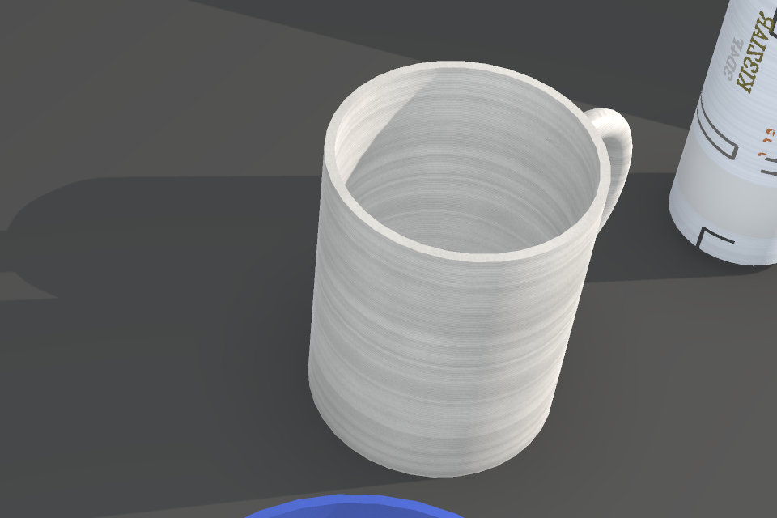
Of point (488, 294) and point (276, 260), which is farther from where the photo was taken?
point (276, 260)

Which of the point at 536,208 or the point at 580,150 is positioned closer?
the point at 580,150

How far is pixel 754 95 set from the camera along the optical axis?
1.662 ft

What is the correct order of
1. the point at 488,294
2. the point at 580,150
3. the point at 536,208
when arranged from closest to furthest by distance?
the point at 488,294
the point at 580,150
the point at 536,208

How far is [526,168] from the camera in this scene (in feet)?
1.607

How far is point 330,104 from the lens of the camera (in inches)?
23.84

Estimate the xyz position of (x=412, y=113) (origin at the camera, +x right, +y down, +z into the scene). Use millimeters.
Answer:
(7, -45, 480)

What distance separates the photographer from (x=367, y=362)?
1.513 feet

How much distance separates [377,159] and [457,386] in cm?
7.9

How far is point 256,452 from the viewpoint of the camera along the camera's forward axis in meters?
0.492

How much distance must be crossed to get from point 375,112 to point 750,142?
0.135 m

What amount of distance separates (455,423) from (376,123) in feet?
0.312

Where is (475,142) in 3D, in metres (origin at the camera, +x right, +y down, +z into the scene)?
(0.028, -0.037, 0.492)

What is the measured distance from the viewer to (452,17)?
64.8 cm

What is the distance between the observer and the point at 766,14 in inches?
19.16

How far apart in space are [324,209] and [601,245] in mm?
154

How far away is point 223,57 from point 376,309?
210 millimetres

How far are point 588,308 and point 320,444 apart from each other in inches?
4.43

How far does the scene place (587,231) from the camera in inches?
16.97

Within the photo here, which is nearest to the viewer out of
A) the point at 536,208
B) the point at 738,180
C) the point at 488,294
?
the point at 488,294

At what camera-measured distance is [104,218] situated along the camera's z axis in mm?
555

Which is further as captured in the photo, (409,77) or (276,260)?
(276,260)

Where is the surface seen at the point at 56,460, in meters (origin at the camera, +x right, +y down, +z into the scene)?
(-0.104, 0.063, 0.484)
